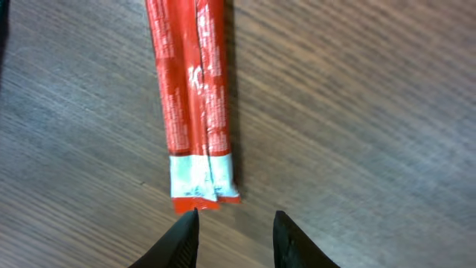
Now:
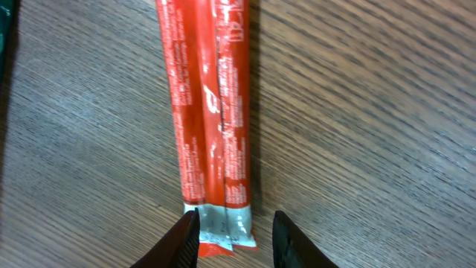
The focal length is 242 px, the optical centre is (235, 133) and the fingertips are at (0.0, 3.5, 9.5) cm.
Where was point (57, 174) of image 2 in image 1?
[46, 157]
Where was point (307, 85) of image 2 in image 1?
[279, 74]
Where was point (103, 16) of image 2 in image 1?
[88, 8]
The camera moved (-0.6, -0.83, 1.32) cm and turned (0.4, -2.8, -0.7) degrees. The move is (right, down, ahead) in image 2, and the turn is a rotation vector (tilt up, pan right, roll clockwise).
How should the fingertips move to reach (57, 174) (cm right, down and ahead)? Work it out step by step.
In image 1: (46, 157)
Lens distortion: small
Without the rotation = (46, 157) rotated by (-0.4, 2.8, 0.7) degrees = (64, 156)
Disparity in y = 156 − 174 = -18 px
Pixels from centre = 156 − 133 = 23 px
Depth = (focal length × move down − pixels from centre × move ahead) ÷ disparity = (242 × (-0.83) − 23 × 1.32) ÷ (-18) = (-200.86 − 30.36) ÷ (-18) = -231.22 ÷ (-18) = 12.8 cm
Right of the camera = (x − centre x) × depth ÷ focal length = (57 − 235) × 12.8 ÷ 242 = -9.4 cm
Down from the camera = (y − centre y) × depth ÷ focal length = (174 − 133) × 12.8 ÷ 242 = 2.2 cm
Offset = (right, down, depth) − fingertips = (-9.4, 2.2, 12.8) − (0.0, 3.5, 9.5) = (-9.4, -1.3, 3.3) cm
Between the fingers? no
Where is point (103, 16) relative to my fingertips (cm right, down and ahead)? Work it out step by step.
In image 1: (88, 8)
Lens distortion: small
Without the rotation = (88, 8) rotated by (-0.4, 2.8, 0.7) degrees = (106, 12)
Disparity in y = 12 − 16 = -4 px, too small to triangulate
Depth by eye ≈ 8.9 cm
Right of the camera = (x − centre x) × depth ÷ focal length = (103 − 235) × 8.9 ÷ 242 = -4.9 cm
Down from the camera = (y − centre y) × depth ÷ focal length = (16 − 133) × 8.9 ÷ 242 = -4.3 cm
Offset = (right, down, depth) − fingertips = (-4.9, -4.3, 8.9) − (0.0, 3.5, 9.5) = (-4.9, -7.8, -0.6) cm
Between the fingers? no
